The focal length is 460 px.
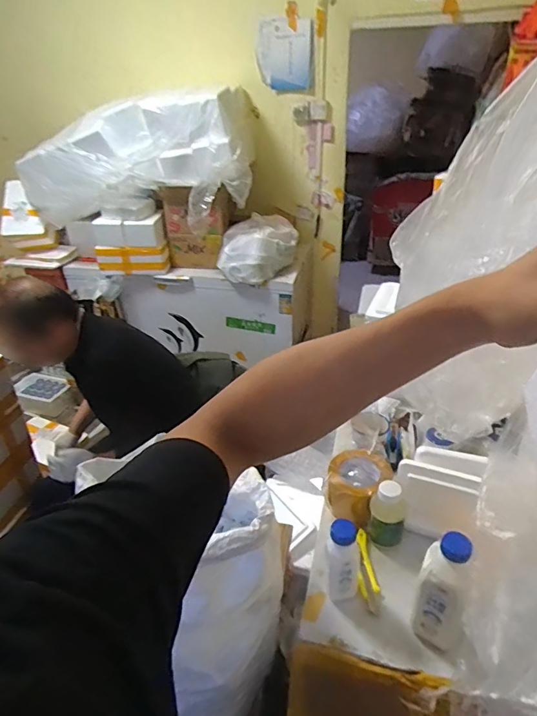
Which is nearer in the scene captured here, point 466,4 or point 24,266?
point 466,4

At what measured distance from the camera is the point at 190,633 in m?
0.591

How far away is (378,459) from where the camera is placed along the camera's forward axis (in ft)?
2.867

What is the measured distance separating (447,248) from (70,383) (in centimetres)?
250.8

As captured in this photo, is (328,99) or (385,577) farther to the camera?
(328,99)

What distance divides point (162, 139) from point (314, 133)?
2.676 feet

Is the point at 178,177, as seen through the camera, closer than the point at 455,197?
No

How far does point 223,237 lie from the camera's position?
7.262ft

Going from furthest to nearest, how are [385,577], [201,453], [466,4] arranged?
1. [466,4]
2. [385,577]
3. [201,453]

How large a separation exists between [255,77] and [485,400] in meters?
2.280

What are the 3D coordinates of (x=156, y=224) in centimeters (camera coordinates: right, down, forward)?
(-54.0, -64.5, 221.0)

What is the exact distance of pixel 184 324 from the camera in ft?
7.712

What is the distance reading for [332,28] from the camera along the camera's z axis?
6.955ft

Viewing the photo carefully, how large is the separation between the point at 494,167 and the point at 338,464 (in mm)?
625

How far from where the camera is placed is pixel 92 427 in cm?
175.8

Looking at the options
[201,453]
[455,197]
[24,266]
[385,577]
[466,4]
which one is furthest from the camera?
[24,266]

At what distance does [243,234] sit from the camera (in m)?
2.175

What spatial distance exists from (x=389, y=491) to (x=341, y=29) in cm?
220.3

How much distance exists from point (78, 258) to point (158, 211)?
491mm

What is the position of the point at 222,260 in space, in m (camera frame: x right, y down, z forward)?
(-0.216, -0.465, 2.181)

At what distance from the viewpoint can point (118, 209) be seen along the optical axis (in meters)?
2.147

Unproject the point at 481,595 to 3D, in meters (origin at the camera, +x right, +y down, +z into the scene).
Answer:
(0.273, 0.304, 0.587)

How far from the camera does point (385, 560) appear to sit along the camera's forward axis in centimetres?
81.4
